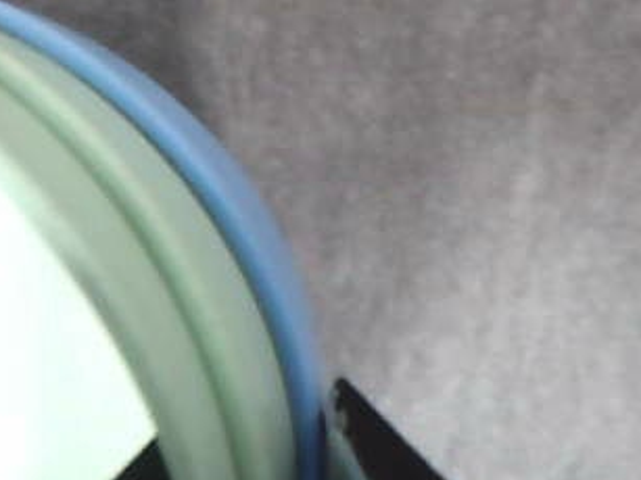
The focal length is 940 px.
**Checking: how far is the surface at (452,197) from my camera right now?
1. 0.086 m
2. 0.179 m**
2. 0.179 m

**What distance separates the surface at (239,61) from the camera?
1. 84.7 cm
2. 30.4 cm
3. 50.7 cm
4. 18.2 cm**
4. 18.2 cm

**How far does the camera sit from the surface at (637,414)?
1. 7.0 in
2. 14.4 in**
1. 7.0 in

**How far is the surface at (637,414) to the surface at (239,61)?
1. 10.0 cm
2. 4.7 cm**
1. 10.0 cm

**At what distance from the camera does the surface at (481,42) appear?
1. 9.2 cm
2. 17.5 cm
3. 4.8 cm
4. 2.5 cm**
2. 17.5 cm

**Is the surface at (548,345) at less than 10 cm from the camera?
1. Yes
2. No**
2. No

